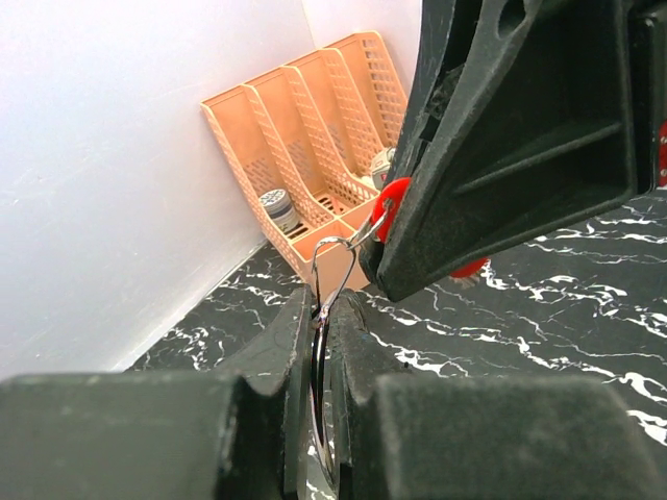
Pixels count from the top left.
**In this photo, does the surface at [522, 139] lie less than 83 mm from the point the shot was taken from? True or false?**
false

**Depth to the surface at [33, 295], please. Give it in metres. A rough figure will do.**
The depth is 0.56 m.

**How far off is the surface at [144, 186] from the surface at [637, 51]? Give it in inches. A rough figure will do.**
26 in or so.

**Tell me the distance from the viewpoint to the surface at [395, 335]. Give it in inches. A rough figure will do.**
20 in or so.

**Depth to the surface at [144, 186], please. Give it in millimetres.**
650 mm or so.

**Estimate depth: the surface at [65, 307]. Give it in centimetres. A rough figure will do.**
The surface at [65, 307] sits about 59 cm away.

